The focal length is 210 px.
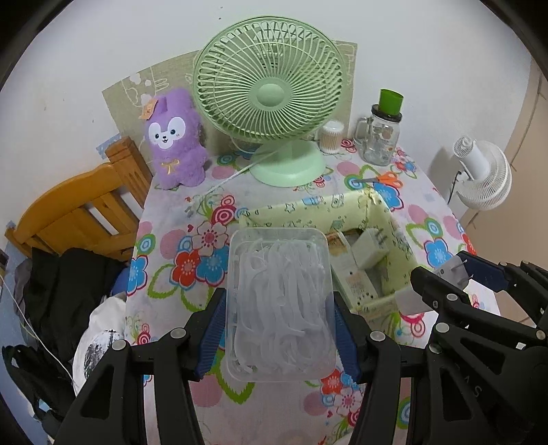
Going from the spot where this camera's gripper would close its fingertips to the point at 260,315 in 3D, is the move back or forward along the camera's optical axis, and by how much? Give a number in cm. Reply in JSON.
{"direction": "back", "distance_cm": 2.3}

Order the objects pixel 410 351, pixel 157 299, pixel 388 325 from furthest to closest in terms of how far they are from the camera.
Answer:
pixel 157 299, pixel 388 325, pixel 410 351

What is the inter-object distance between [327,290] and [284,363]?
0.047 meters

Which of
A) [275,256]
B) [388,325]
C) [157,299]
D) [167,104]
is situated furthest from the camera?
[167,104]

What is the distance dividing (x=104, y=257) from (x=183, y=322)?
67.6 centimetres

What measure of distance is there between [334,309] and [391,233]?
0.187 meters

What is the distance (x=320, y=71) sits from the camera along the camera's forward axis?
0.197 m

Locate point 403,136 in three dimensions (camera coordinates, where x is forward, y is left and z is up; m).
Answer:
(0.538, -0.419, 0.337)

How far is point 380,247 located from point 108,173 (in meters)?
0.615

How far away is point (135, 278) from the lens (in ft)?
1.057

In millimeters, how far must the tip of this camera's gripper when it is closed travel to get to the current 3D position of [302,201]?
160

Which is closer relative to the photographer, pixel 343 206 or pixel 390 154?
pixel 343 206

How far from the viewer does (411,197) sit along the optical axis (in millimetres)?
387

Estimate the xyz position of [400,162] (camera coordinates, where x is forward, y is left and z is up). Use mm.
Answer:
(458, -327, 203)

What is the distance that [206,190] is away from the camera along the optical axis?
0.432 metres

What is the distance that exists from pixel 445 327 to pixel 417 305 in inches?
3.79

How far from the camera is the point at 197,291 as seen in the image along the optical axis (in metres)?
0.308

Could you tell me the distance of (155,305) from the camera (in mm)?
295

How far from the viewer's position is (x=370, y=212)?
0.931 ft

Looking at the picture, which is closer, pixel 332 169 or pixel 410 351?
pixel 410 351

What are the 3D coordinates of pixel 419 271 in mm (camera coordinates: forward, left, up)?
(118, -97, -22)

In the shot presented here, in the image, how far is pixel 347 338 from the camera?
0.078 metres

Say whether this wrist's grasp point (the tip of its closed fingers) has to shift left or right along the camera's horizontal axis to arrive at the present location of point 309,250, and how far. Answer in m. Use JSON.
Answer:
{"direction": "right", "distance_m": 0.019}

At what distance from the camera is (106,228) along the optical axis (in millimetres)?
584

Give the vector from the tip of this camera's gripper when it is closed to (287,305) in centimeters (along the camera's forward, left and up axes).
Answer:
(-2.3, -0.6, -0.1)

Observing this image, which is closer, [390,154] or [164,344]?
[164,344]

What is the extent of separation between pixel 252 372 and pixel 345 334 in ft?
0.182
